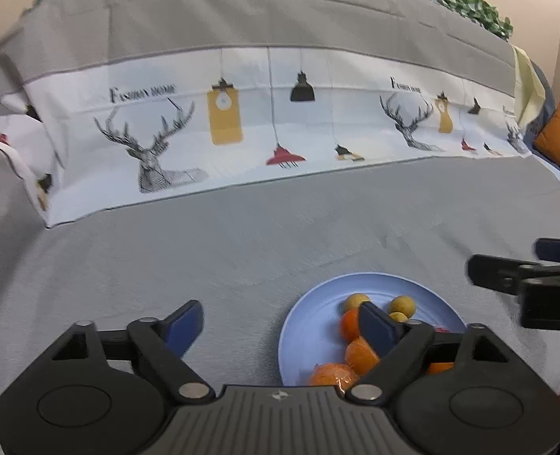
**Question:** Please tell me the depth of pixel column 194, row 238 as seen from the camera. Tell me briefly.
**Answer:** I'd estimate 0.383 meters.

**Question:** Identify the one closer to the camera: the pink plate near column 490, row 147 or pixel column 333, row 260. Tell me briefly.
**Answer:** I can't answer that: there isn't a pink plate in the photo.

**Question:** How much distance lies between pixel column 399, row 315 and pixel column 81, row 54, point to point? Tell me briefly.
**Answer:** Looks like 0.652 meters.

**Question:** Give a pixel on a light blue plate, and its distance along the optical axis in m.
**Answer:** column 314, row 326, 0.282 meters

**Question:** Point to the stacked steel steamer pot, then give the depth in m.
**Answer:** This image doesn't seem to have a stacked steel steamer pot in it.

